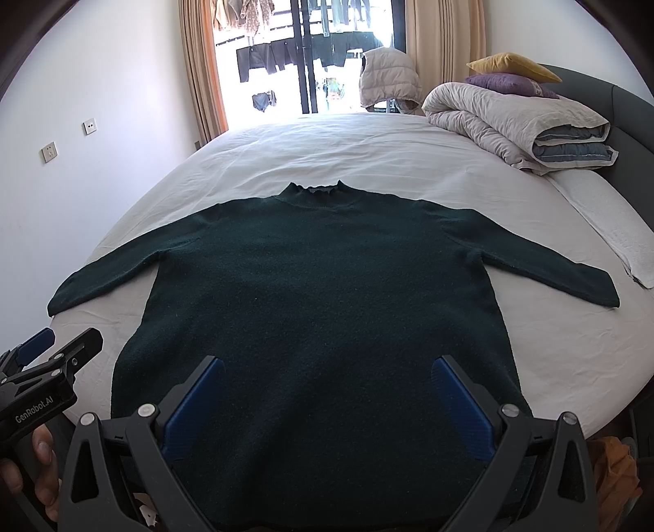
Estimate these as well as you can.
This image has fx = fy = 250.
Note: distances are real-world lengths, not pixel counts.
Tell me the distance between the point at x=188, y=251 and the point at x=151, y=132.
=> 1.73 metres
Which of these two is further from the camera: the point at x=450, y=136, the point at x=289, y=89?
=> the point at x=289, y=89
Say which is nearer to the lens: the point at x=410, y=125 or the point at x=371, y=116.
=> the point at x=410, y=125
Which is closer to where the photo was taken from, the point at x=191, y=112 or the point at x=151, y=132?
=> the point at x=151, y=132
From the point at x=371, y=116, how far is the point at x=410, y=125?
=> 0.32 metres
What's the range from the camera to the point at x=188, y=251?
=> 0.34 metres
